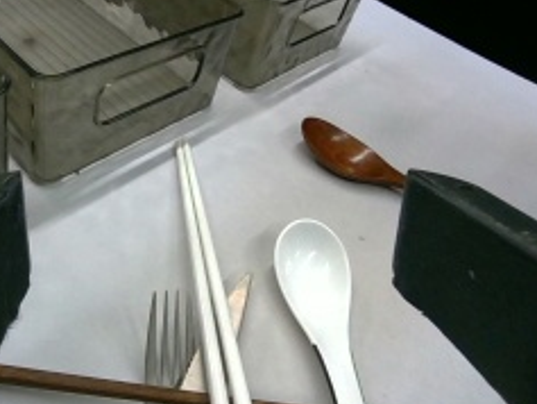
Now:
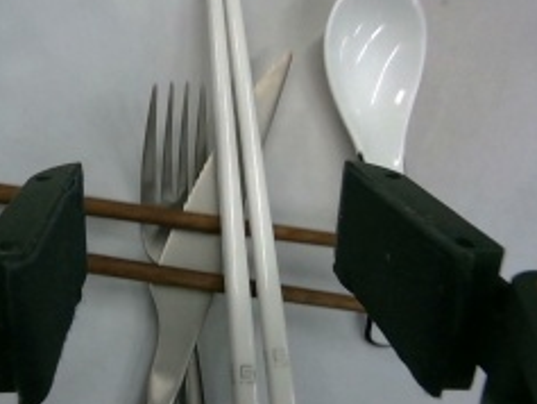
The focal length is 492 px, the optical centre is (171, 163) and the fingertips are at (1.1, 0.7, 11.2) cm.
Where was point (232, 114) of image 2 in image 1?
[212, 317]
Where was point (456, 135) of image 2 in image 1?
[391, 332]
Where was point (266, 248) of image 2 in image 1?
out of view
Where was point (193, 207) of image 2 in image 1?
[187, 388]
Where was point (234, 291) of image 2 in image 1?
out of view
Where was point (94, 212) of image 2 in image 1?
[104, 393]
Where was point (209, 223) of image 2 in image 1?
[201, 399]
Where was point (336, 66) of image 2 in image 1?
[285, 280]
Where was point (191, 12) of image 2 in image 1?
[177, 249]
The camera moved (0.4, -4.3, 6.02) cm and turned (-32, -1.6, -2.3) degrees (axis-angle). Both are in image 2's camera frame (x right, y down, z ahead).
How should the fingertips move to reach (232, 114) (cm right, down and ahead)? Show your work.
Match in image 1: (212, 317)
Lens distortion: small
Corrected for the turn = (212, 317) rotated by (32, 1.6, 2.3) degrees = (225, 37)
Disparity in y = 37 - 114 = -77 px
Pixels from centre = 37 - 163 = -126 px
Depth = (focal length · move down - pixels from centre · move ahead) / disparity = (492 · (-4.3) - (-126) · 6.02) / (-77) = (-2115.6 - (-758.52)) / (-77) = -1357.08 / (-77) = 17.6 cm
Right of the camera = (x - centre x) · depth / focal length = (232 - 171) · 17.6 / 492 = 2.2 cm
Down from the camera = (y - centre y) · depth / focal length = (114 - 163) · 17.6 / 492 = -1.8 cm
From the fingertips = (right, down, depth) - fingertips = (2.2, -1.8, 17.6) - (1.1, 0.7, 11.2) = (1.1, -2.5, 6.4) cm
Between the fingers? no
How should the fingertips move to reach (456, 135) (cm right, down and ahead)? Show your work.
Match in image 1: (391, 332)
Lens distortion: small
Corrected for the turn = (391, 332) rotated by (32, 1.6, 2.3) degrees = (399, 58)
Disparity in y = 58 - 135 = -77 px
Pixels from centre = 58 - 163 = -105 px
Depth = (focal length · move down - pixels from centre · move ahead) / disparity = (492 · (-4.3) - (-105) · 6.02) / (-77) = (-2115.6 - (-632.1)) / (-77) = -1483.5 / (-77) = 19.3 cm
Right of the camera = (x - centre x) · depth / focal length = (456 - 171) · 19.3 / 492 = 11.2 cm
Down from the camera = (y - centre y) · depth / focal length = (135 - 163) · 19.3 / 492 = -1.1 cm
From the fingertips = (right, down, depth) - fingertips = (11.2, -1.1, 19.3) - (1.1, 0.7, 11.2) = (10.1, -1.8, 8.1) cm
Between the fingers? no
